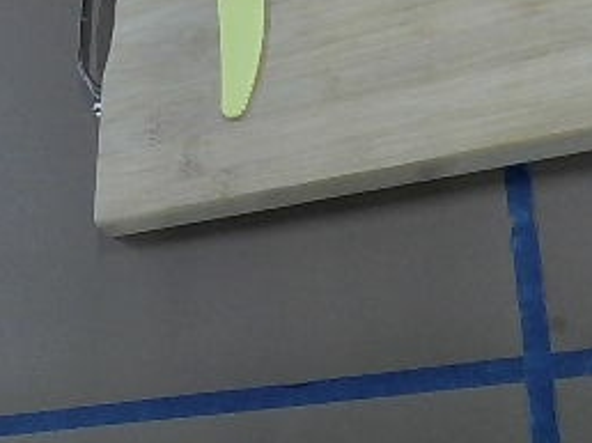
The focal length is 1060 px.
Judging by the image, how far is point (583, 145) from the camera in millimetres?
420

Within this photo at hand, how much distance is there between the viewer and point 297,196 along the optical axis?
1.496ft

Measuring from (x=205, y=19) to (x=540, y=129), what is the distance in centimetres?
16.9

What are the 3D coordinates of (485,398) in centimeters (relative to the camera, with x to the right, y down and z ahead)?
(7.1, 6.7, 40.3)

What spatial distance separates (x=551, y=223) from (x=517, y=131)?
3.8 centimetres

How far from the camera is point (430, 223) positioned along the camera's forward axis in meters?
0.440

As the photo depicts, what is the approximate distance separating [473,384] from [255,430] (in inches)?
3.55

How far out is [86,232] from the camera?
50.5 cm

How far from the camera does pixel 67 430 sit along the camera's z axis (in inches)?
18.35

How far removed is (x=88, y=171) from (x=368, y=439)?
0.200 metres

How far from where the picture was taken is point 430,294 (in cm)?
42.8

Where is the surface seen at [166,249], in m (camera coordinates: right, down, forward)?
(-0.059, 0.012, 0.484)

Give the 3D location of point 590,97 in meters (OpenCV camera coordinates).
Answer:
(0.109, -0.045, 0.417)

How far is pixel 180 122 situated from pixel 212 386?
0.123m

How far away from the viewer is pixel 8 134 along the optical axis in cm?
54.9

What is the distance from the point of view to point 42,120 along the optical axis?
54.3cm

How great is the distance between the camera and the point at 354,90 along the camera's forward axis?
45.8 cm

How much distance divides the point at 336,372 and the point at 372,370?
0.015 meters
